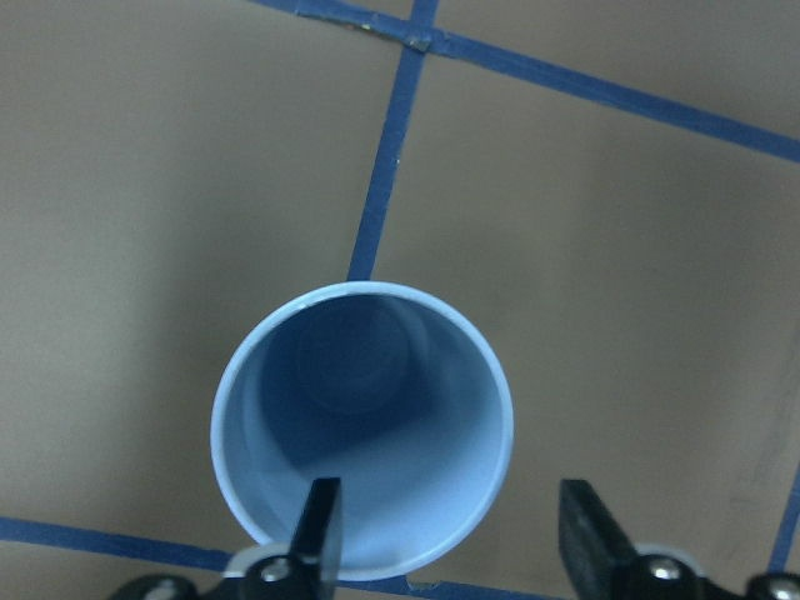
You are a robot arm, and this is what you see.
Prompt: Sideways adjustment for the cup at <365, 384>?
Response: 1.2 in to the left

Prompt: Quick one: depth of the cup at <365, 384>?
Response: around 10.1 in

